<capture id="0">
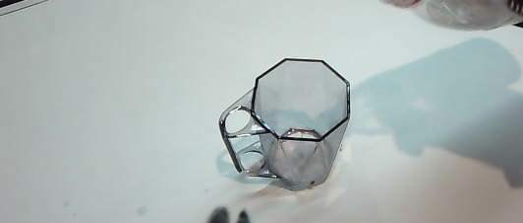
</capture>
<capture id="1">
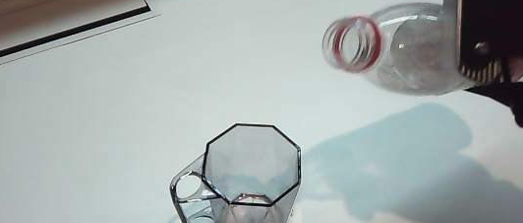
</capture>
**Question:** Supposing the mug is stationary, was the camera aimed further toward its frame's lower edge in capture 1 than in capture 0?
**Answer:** no

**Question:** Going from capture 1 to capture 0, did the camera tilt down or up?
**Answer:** down

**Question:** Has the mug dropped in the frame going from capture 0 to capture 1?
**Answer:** yes

